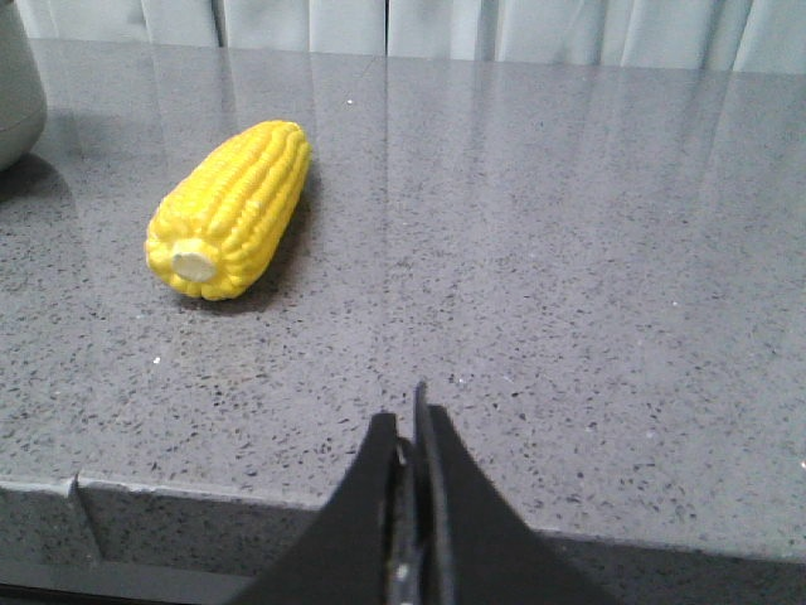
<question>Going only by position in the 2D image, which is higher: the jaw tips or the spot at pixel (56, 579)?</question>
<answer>The jaw tips.</answer>
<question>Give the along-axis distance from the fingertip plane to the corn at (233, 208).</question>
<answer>15.2 cm.</answer>
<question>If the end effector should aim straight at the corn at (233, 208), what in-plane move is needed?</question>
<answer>Left by 7.2 cm and up by 1.2 cm.</answer>
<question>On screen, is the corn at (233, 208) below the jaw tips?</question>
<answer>No.</answer>
